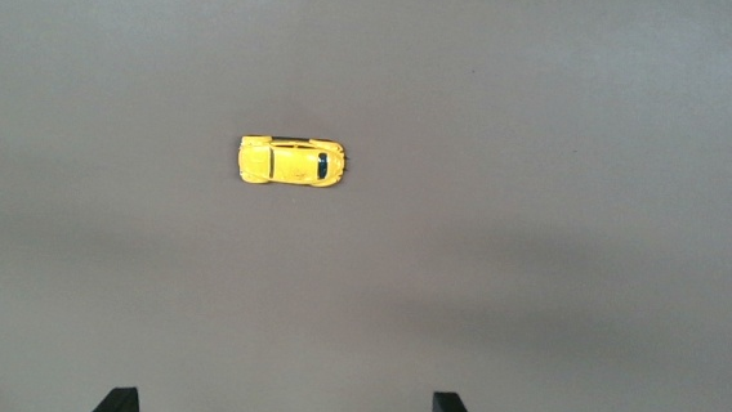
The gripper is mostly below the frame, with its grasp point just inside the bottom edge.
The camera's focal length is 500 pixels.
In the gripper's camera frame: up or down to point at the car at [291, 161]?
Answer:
Up.
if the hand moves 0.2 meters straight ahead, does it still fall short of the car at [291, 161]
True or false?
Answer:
True.
